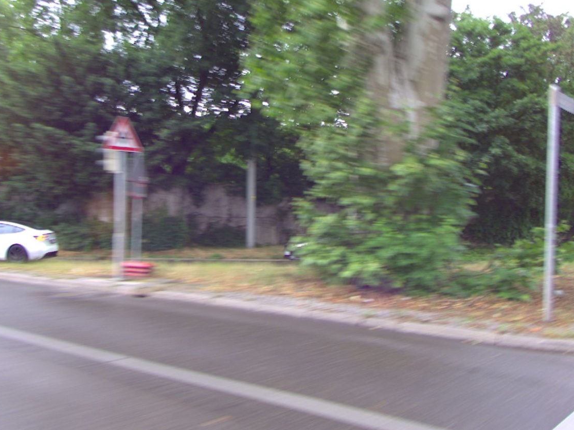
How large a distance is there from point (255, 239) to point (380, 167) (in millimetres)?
13378

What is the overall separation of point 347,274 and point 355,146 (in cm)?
231

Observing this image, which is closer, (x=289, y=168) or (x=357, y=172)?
(x=357, y=172)

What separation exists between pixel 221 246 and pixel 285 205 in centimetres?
395

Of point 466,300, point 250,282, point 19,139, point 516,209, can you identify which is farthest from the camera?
point 516,209

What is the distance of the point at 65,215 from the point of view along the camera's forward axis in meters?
24.0

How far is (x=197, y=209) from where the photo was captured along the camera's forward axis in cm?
2247

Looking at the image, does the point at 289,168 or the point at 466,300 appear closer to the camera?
the point at 466,300

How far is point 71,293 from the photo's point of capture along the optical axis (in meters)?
9.55

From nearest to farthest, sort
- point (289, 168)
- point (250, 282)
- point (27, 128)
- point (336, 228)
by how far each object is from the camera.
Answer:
point (336, 228) → point (250, 282) → point (27, 128) → point (289, 168)

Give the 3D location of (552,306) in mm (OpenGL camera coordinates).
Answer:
(3964, -1341, -8524)

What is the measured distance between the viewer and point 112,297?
29.8 ft

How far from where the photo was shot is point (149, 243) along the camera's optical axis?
19.9m

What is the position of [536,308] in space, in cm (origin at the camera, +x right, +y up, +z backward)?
(362, -133, -826)

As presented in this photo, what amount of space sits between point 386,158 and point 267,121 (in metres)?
11.5

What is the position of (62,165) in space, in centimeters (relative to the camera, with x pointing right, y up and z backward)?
(-849, 182, -1835)

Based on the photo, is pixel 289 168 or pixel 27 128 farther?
pixel 289 168

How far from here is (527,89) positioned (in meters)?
24.8

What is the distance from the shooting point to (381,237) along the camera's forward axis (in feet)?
29.8

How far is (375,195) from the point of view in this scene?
9264mm

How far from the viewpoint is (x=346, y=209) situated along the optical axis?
988 centimetres

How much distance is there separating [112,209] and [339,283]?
1337 centimetres

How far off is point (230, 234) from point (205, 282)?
12.9 metres
